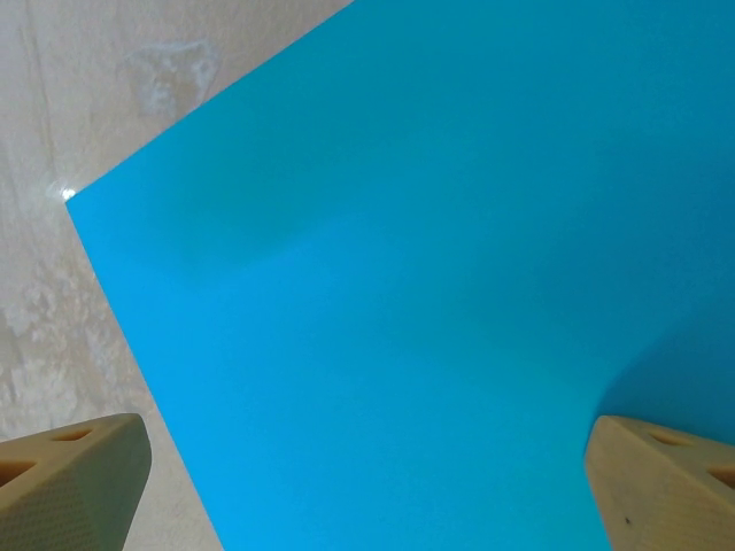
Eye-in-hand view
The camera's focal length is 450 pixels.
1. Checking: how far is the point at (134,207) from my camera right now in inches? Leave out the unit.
5.2
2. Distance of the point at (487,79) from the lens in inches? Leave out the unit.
3.3
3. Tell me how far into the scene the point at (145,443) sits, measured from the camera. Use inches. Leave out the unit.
3.7
